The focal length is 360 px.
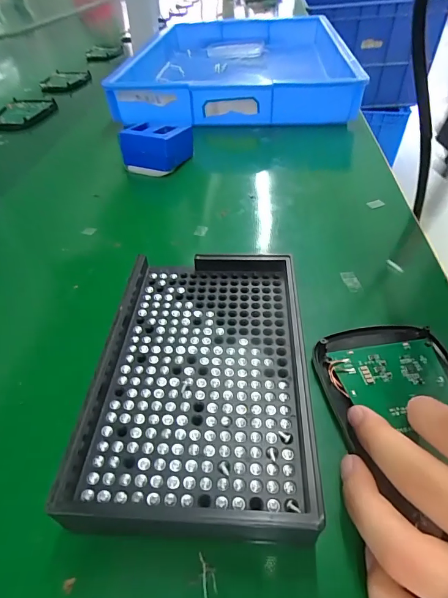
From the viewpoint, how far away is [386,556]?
10.5 cm

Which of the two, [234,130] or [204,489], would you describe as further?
[234,130]

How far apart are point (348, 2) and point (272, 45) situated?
3.136 ft

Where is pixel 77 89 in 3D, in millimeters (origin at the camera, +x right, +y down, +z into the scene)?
(-226, -324, 561)

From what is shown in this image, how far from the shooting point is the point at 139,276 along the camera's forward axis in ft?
0.700

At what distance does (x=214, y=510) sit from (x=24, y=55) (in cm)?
105.2

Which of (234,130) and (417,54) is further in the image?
(234,130)

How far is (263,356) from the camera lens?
16.9 cm

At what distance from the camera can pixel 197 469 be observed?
134 mm

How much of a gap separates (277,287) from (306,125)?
0.291 m

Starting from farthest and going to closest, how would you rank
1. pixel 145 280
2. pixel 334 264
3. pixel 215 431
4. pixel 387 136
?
pixel 387 136 → pixel 334 264 → pixel 145 280 → pixel 215 431

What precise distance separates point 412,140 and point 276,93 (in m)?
1.496

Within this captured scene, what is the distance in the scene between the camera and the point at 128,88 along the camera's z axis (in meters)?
0.391

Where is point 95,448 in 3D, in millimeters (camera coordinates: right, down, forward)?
(-50, 58, 141)

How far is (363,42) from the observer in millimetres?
1392

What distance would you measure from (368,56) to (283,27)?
39.15 inches

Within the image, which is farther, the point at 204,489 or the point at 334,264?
the point at 334,264

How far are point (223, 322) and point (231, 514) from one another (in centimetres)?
8.7

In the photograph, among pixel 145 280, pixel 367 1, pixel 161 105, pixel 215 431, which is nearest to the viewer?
pixel 215 431

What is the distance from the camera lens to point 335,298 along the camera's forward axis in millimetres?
296

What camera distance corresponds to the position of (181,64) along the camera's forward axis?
1.960 feet

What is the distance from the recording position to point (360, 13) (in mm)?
1346

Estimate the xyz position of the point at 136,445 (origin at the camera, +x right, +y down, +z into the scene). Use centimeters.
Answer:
(-3.4, 5.7, 14.2)
